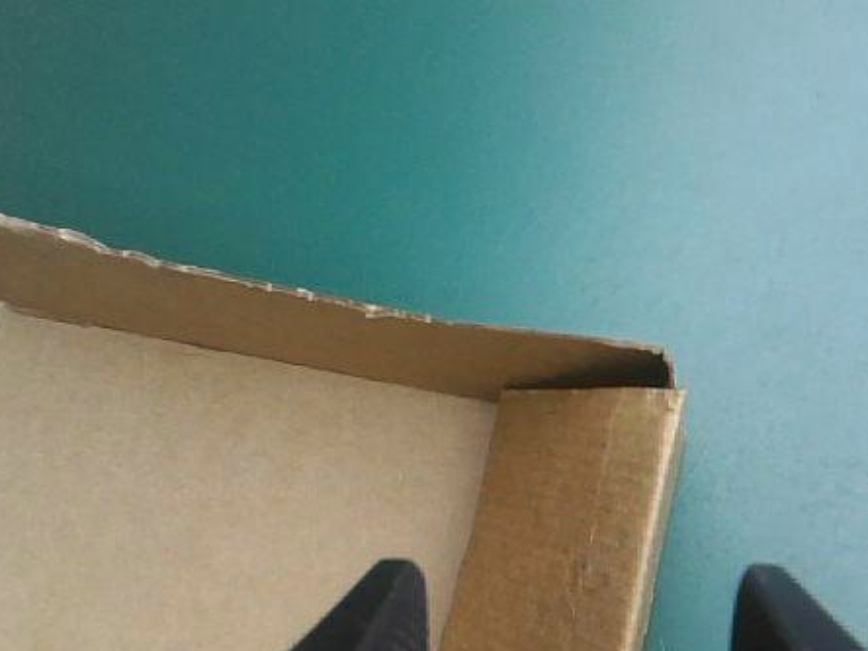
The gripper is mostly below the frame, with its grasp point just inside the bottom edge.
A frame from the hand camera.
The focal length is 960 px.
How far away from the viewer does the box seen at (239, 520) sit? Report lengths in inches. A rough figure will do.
approximately 14 inches
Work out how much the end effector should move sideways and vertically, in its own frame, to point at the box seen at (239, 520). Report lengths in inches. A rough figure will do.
5 inches left, 4 inches down
